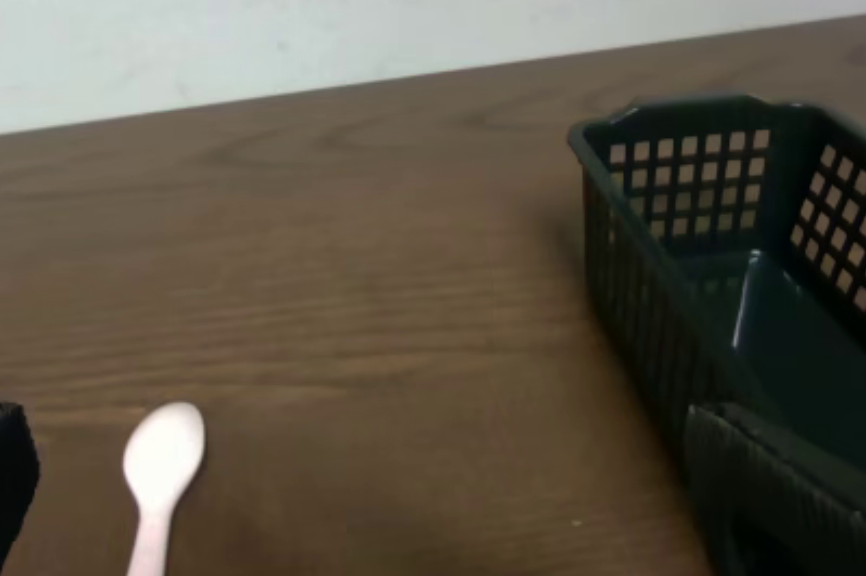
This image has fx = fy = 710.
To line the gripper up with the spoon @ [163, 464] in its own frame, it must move 0.155 metres down.
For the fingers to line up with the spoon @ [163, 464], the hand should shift 0.077 metres to the left.
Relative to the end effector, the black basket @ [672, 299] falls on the right.
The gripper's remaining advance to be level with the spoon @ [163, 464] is 0.138 metres.
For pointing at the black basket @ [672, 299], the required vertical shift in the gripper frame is down.
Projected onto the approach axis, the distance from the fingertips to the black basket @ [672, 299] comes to 0.133 metres.
